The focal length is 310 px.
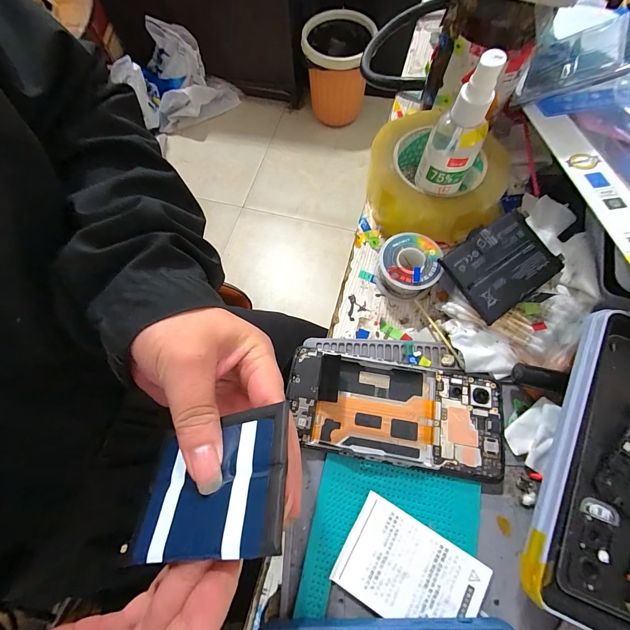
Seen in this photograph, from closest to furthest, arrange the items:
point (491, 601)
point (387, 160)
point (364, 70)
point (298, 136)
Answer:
1. point (491, 601)
2. point (387, 160)
3. point (364, 70)
4. point (298, 136)

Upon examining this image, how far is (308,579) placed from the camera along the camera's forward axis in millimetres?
207

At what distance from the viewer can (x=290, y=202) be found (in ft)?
4.110

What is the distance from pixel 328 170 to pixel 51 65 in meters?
1.212

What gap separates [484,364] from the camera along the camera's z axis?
0.815ft

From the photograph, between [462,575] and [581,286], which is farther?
[581,286]

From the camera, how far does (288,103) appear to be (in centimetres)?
138.8

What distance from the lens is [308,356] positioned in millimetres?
252

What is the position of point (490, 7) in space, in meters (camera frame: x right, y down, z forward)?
(0.136, -0.238, 0.242)

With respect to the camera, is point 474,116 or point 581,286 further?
point 581,286

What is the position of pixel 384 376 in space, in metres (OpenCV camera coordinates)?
(0.055, 0.049, 0.249)

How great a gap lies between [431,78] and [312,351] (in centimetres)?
29.6

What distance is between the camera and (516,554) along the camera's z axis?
21.2 cm

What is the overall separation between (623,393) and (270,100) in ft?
5.301

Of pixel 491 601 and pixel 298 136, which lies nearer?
pixel 491 601

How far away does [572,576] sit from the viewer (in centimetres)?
18.3

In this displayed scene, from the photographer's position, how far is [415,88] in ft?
1.229

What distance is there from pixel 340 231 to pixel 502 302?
3.234ft

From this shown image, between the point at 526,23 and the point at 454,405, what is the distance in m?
0.299

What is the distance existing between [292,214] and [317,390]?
1070mm

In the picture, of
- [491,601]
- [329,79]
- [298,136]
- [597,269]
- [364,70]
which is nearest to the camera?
[491,601]

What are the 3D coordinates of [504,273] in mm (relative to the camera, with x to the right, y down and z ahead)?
(155, -34, 256)

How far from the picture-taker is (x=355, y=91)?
1.196 m
